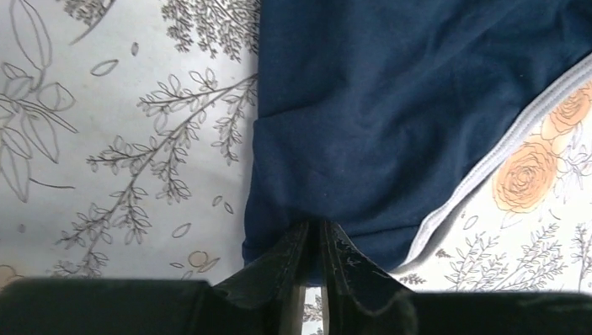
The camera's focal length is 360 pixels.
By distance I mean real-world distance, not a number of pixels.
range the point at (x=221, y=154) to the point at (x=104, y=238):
5.3 cm
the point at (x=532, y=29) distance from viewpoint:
14.7 cm
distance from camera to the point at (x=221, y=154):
13.7 cm
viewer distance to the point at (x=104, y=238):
13.5 cm
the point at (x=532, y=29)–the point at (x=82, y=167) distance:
18.2 cm
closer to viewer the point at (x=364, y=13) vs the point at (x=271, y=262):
the point at (x=271, y=262)
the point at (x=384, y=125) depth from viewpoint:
14.3 cm
